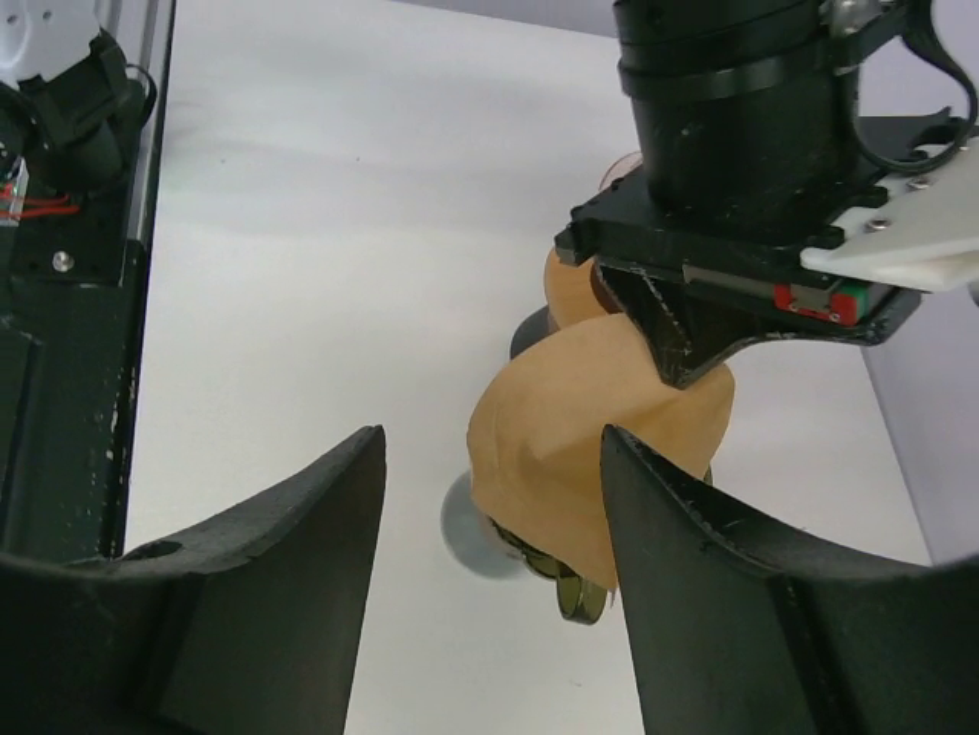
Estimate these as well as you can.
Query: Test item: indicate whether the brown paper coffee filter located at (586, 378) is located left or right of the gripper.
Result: right
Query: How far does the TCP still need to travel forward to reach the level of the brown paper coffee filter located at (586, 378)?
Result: 8.2cm
